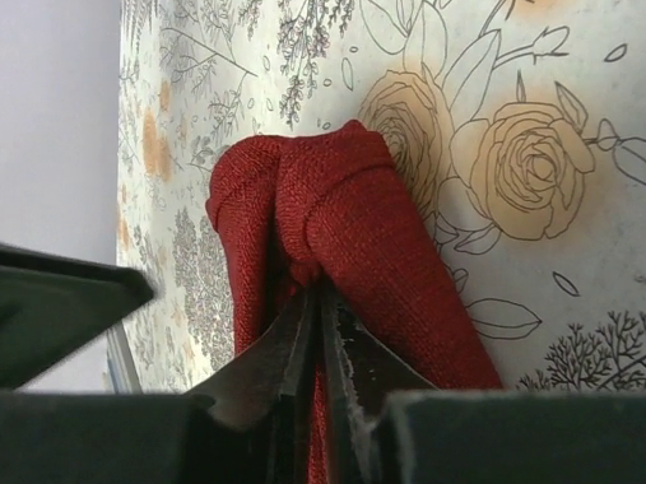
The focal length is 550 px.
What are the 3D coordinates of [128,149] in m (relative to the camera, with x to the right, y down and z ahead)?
(-0.160, -0.076, 0.448)

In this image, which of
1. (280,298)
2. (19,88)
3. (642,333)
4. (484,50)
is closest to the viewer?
(642,333)

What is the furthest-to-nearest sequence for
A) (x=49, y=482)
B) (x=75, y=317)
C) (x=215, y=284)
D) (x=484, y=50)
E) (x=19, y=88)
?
(x=19, y=88) → (x=215, y=284) → (x=75, y=317) → (x=484, y=50) → (x=49, y=482)

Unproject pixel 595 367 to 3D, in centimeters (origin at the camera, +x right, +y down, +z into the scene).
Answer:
(4.7, 2.1, 9.4)

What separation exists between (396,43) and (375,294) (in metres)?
0.06

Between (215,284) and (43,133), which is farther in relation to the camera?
(43,133)

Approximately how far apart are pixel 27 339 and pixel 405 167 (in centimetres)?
13.7

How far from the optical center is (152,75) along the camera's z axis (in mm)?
356

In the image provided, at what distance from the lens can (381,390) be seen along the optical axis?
0.08 m

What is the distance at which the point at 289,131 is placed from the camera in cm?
18.7

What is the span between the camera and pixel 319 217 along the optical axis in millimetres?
122

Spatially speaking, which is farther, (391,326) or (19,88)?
(19,88)

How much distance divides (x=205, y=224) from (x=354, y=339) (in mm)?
189

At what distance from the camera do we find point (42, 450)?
0.03 meters

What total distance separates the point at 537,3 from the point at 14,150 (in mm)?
516

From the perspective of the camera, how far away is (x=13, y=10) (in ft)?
1.46

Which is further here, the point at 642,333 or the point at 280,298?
the point at 280,298

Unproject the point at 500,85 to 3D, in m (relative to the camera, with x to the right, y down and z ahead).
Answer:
(0.034, -0.030, 0.106)

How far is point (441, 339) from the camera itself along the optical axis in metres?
0.11

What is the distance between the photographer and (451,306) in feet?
0.38

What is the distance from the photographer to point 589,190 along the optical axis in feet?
0.30

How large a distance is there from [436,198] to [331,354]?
0.156ft

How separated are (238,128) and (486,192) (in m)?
0.14
